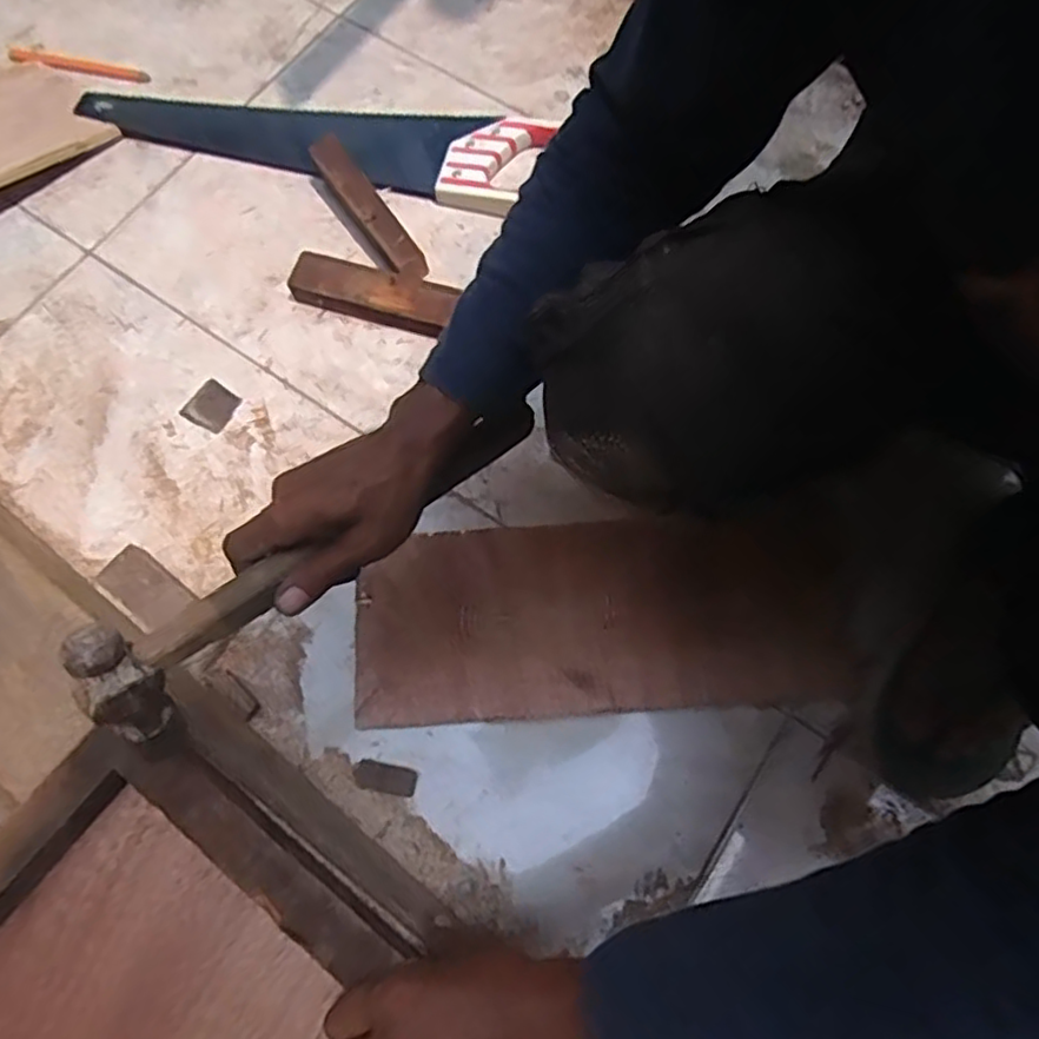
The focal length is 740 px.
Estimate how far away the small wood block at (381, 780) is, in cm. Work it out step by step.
Edge pixels: (352, 771), (416, 785)
True span parallel to the image plane ≈ 5.2 cm
Apparent span = √((416 - 352)² + (785 - 771)²) = 66 px
Distance from the camera = focal length · true span / apparent span = 740 · 5.2 / 66 = 58.3 cm
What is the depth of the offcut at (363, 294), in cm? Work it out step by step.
Edge pixels: (291, 273), (451, 314)
True span parallel to the image plane ≈ 15.9 cm
Apparent span = √((451 - 291)² + (314 - 273)²) = 165 px
Distance from the camera = focal length · true span / apparent span = 740 · 15.9 / 165 = 71.3 cm
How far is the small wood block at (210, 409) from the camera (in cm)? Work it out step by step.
Edge pixels: (225, 387), (196, 426)
True span parallel to the image plane ≈ 4.5 cm
Apparent span = √((225 - 196)² + (426 - 387)²) = 49 px
Distance from the camera = focal length · true span / apparent span = 740 · 4.5 / 49 = 68.0 cm
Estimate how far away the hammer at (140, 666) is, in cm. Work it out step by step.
Edge pixels: (64, 667), (534, 422)
True span parallel to the image plane ≈ 31.6 cm
Apparent span = √((534 - 64)² + (667 - 422)²) = 530 px
Distance from the camera = focal length · true span / apparent span = 740 · 31.6 / 530 = 44.1 cm
